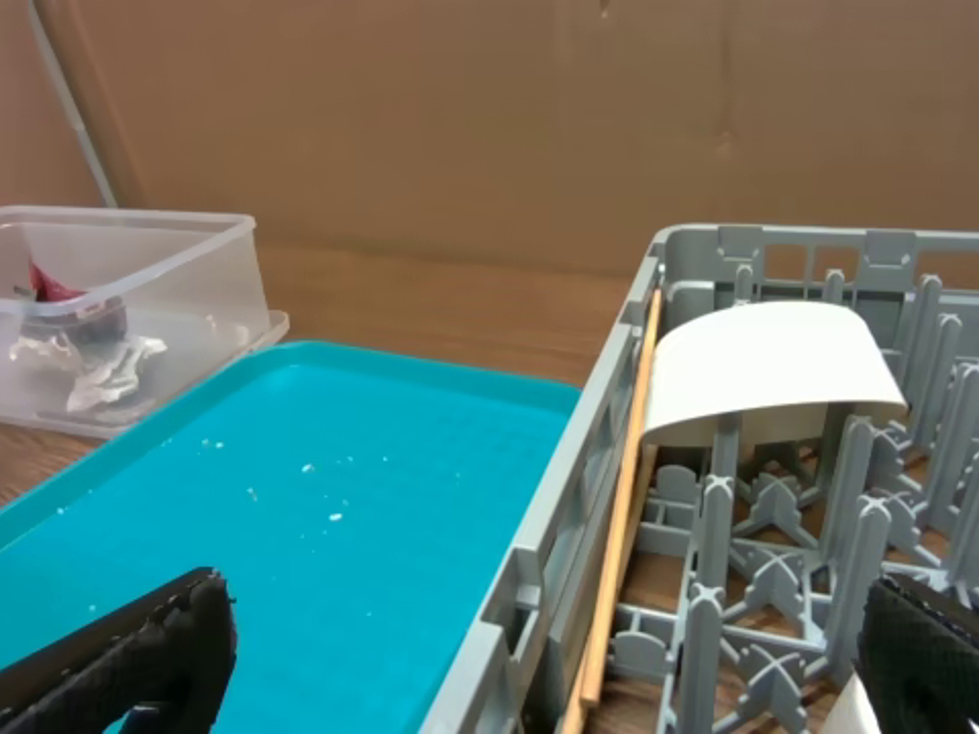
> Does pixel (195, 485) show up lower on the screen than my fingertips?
No.
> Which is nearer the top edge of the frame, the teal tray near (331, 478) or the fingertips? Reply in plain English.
The teal tray near (331, 478) is nearer the top of the frame than the fingertips.
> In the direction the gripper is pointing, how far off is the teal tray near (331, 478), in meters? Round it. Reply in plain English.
The forward offset of the teal tray from the gripper's fingertips along the gripper's axis is 0.26 m.
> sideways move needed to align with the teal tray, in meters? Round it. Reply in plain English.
For the fingers to line up with the teal tray, the hand should shift 0.13 m to the left.
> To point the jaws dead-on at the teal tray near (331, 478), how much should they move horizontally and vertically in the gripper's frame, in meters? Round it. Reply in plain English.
The alignment correction needed for the teal tray near (331, 478) in the tool frame is 0.13 m to the left and 0.16 m down.
